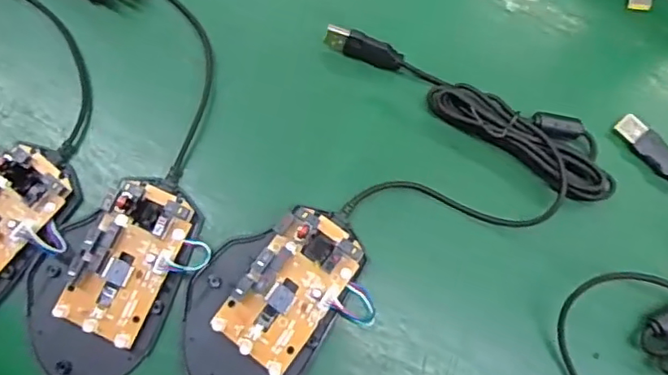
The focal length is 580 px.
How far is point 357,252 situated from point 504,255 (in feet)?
0.28

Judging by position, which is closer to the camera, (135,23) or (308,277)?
(308,277)

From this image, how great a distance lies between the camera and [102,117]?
322 mm

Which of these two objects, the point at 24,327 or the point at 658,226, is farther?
the point at 658,226

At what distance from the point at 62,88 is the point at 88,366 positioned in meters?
0.15

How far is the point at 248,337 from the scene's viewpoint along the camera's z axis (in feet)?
0.96

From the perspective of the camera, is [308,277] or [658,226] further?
[658,226]

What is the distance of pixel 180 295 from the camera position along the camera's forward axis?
11.83 inches

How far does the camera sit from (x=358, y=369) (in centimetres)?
30.1

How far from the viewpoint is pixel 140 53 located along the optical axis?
1.092 feet

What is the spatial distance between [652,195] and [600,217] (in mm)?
32

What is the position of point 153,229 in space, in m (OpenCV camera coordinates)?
(-0.094, 0.022, 0.294)

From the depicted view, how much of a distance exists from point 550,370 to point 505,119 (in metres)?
0.13

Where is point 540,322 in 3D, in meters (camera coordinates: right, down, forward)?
(0.109, 0.072, 0.322)

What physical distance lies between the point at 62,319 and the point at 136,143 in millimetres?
102

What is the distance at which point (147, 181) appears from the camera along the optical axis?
307 mm

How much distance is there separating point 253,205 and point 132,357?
3.95 inches

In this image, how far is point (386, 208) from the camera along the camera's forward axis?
32.2 centimetres

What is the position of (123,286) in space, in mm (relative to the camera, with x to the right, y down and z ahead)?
(-109, 51, 294)

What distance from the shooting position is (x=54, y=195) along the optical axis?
0.978ft

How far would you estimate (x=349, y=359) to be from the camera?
0.989 feet
